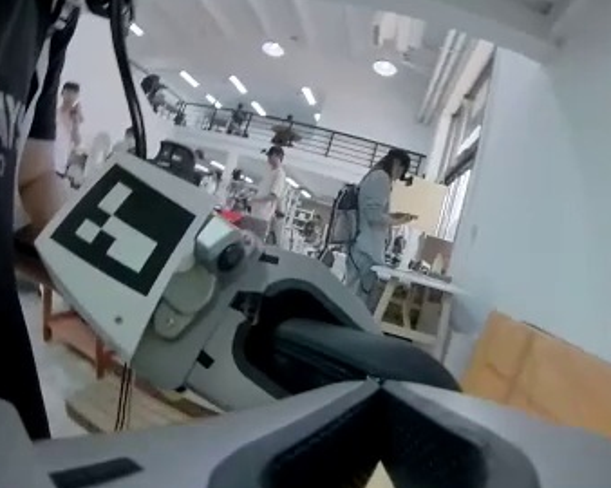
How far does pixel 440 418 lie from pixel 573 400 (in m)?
0.93

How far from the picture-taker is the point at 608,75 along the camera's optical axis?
0.67 m

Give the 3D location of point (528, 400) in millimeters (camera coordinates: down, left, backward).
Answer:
(574, -754, -672)

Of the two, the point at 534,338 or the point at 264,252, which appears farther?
the point at 534,338

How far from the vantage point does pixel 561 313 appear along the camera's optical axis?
73.7 centimetres

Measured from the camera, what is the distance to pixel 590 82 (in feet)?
2.68

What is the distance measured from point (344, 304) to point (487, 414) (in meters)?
0.13

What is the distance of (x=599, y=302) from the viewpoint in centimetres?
56.1

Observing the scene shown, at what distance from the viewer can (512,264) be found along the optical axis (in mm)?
1205

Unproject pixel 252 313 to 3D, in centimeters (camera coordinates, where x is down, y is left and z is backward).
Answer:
(4.3, 3.4, -17.4)

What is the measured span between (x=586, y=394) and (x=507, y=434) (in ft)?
2.95

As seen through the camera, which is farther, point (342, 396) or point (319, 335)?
point (319, 335)

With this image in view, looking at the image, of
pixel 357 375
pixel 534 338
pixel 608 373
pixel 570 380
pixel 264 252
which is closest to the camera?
pixel 357 375

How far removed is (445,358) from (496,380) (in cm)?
45.7

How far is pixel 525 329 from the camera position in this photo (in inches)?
33.83

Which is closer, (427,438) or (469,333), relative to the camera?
(427,438)

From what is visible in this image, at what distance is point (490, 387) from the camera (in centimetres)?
92.1

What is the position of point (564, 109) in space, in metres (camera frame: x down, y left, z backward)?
(-0.832, -1.467, -1.039)

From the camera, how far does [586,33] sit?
0.83 meters

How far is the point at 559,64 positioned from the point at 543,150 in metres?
0.75

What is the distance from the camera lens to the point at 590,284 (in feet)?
2.06

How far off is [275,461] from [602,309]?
1.07m

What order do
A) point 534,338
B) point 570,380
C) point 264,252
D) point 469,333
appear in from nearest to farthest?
point 264,252
point 570,380
point 534,338
point 469,333
